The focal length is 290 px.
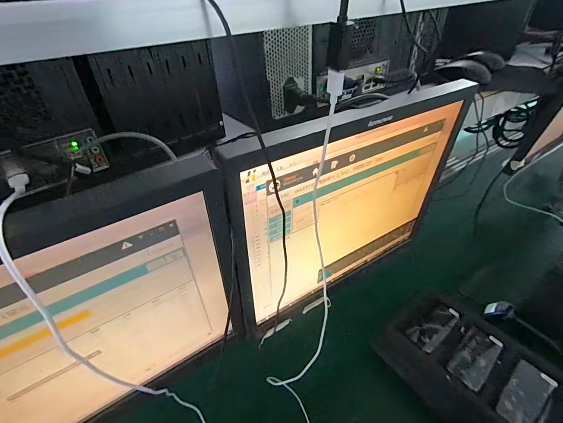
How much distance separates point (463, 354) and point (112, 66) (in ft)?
2.880

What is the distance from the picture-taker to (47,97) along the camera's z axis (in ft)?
0.869

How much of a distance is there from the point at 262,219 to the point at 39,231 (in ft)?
0.606

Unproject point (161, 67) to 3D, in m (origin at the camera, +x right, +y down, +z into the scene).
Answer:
(-0.131, -0.156, 0.319)

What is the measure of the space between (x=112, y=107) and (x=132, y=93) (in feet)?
0.085

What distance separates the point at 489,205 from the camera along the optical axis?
0.897m

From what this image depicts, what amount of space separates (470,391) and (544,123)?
63.6 centimetres

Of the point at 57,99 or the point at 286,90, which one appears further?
the point at 286,90

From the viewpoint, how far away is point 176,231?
0.250 meters

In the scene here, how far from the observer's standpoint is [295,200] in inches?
12.86

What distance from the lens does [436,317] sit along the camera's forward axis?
786mm

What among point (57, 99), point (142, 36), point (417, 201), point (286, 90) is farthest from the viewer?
point (417, 201)

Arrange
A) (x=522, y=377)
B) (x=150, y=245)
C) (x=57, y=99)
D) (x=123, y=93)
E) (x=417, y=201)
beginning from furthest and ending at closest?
(x=522, y=377), (x=417, y=201), (x=123, y=93), (x=57, y=99), (x=150, y=245)

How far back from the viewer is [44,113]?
26.9cm

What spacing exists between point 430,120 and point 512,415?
0.632 m

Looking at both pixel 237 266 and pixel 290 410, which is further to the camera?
pixel 290 410

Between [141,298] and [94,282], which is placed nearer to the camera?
[94,282]

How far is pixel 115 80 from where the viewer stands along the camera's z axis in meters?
0.294

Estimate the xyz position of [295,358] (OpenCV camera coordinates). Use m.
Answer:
(0.035, 0.350, 0.700)

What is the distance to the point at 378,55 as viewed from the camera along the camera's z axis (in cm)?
47.2

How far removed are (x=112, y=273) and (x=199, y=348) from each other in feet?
0.681

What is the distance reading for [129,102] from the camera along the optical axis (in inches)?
12.23

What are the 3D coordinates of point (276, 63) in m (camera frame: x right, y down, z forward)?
(-0.007, -0.194, 0.385)
